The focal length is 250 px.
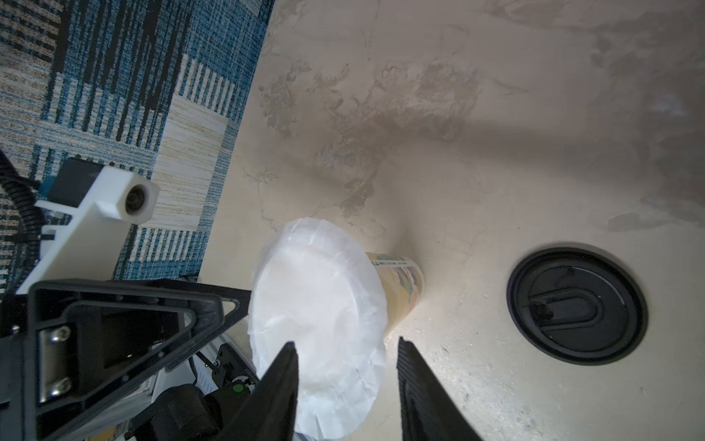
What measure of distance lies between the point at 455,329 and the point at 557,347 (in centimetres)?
8.4

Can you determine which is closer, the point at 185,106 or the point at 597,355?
the point at 597,355

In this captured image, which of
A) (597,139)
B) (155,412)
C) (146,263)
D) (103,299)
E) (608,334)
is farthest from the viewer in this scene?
(146,263)

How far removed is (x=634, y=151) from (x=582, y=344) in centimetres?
15.3

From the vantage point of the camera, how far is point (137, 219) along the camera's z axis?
18.6 cm

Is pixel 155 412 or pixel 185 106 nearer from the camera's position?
pixel 155 412

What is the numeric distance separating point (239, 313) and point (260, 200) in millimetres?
279

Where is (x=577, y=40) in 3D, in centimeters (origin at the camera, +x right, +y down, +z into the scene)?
(21.2, -15.3, 22.9)

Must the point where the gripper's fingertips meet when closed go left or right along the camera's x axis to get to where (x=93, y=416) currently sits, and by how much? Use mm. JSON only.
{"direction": "left", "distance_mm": 121}

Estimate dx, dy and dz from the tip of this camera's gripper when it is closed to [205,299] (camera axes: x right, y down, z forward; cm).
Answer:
(-8.3, -0.7, 4.6)

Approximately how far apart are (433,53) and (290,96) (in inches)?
9.68

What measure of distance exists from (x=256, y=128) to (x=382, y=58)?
266mm

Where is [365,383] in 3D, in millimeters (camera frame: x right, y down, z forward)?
(9, 81, 131)

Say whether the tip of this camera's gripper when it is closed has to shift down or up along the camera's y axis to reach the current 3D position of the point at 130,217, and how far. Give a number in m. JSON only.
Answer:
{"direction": "up", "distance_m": 0.051}

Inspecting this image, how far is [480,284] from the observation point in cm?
25.4

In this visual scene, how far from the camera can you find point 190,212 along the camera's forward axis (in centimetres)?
55.9

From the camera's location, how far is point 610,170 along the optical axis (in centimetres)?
21.0

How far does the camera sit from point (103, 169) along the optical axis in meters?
0.171

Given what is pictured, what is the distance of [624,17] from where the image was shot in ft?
0.700

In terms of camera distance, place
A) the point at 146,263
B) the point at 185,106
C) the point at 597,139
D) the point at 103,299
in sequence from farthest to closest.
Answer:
the point at 146,263
the point at 185,106
the point at 597,139
the point at 103,299

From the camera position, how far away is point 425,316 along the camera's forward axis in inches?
10.98

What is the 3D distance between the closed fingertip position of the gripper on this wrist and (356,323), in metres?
0.038

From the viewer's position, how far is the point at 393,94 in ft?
1.071

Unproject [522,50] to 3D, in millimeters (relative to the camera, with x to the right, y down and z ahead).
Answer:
(177, -159, 252)

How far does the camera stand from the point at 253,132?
48.4 centimetres

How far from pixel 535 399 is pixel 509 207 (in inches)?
6.48

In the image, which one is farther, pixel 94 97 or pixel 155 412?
pixel 94 97
